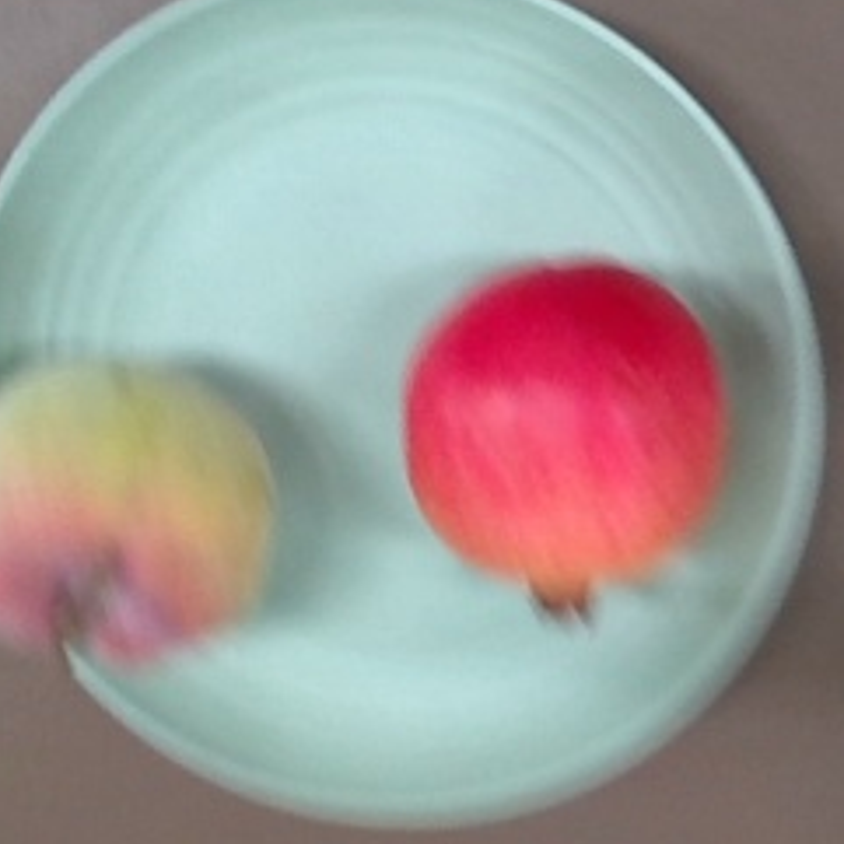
Depth reading at the green plate? [millimeters] Format: JSON -> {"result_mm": 368}
How wide does the hand have to open to take the pomegranate @ 569,397? [millimeters] Format: JSON -> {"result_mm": 77}
How far is the pomegranate @ 569,397 from where the picture was taken? [millimeters] Format: JSON -> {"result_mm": 296}
